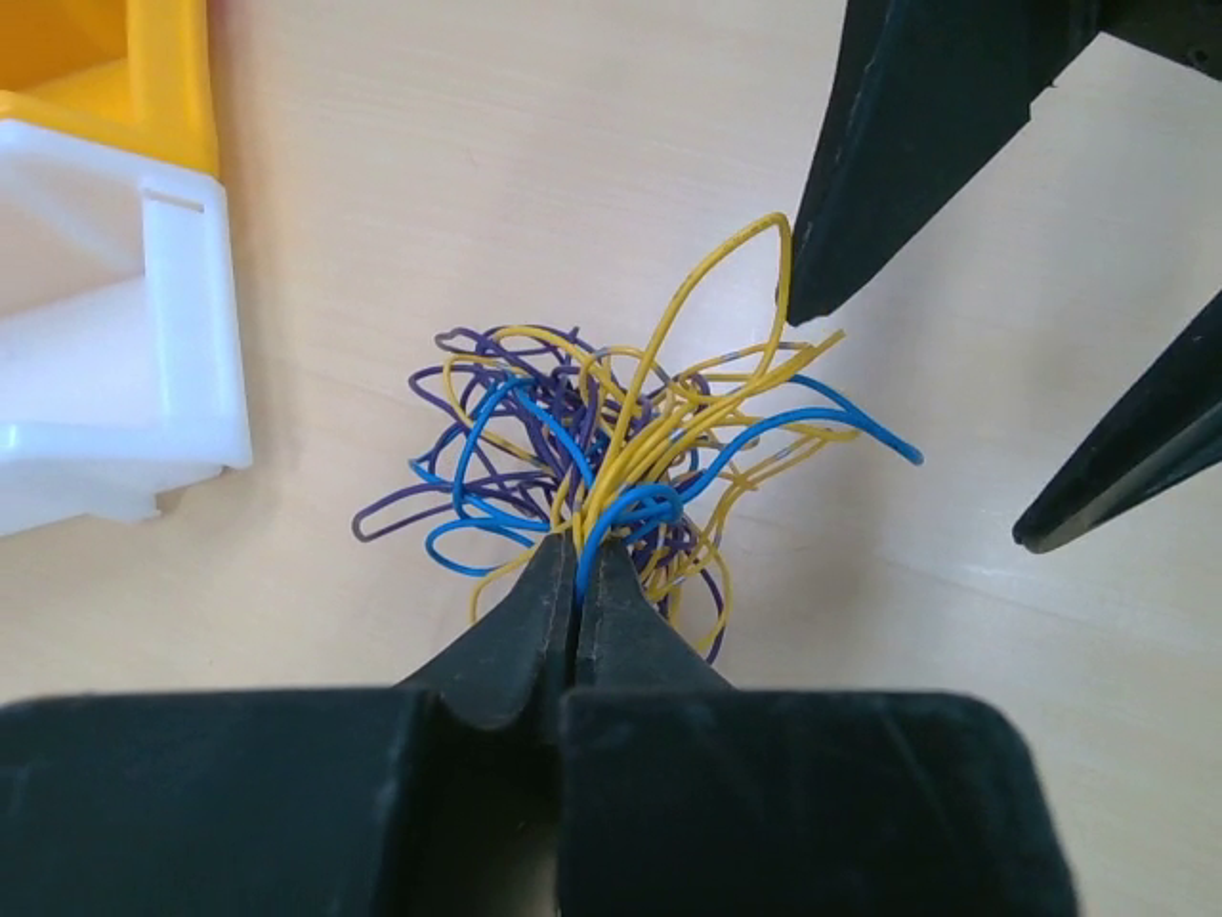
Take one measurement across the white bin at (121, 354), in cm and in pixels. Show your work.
Actual size ≈ 13.3 cm
Edge pixels: (126, 153), (126, 520)
Size in pixels = 520 − 153 = 367 px
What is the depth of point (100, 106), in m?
0.344
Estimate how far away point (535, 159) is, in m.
0.312
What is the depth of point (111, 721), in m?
0.033
